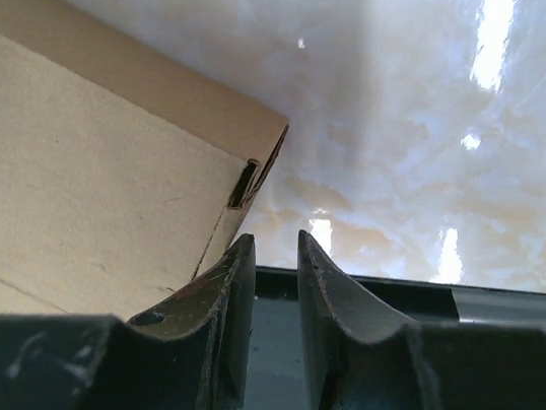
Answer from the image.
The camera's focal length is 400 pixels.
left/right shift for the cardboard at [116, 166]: 51 millimetres to the left.
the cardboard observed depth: 129 millimetres.
